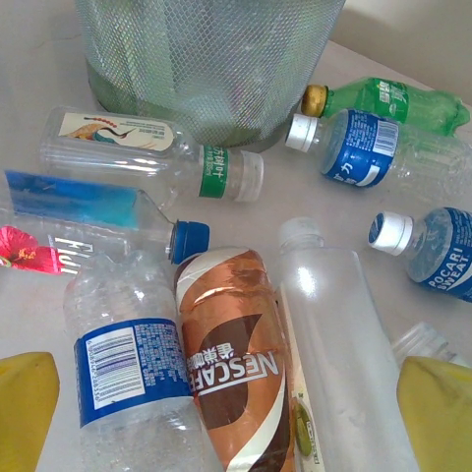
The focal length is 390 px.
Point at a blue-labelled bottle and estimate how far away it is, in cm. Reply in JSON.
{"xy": [360, 147], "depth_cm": 31.9}
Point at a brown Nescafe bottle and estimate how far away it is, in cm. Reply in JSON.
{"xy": [236, 346], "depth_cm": 19.6}
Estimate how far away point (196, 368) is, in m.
0.201
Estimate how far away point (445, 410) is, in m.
0.076
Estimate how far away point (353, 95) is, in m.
0.372
